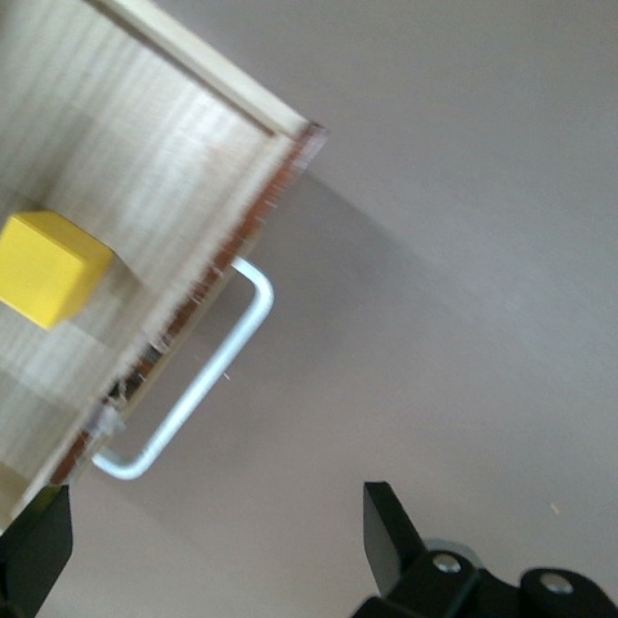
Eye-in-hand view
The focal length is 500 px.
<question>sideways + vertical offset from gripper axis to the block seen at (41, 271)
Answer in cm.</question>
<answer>10.4 centimeters to the left / 6.8 centimeters up</answer>
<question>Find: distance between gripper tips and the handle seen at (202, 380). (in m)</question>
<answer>0.157 meters</answer>
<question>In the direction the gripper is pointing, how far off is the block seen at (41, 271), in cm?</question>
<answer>12.3 centimeters</answer>
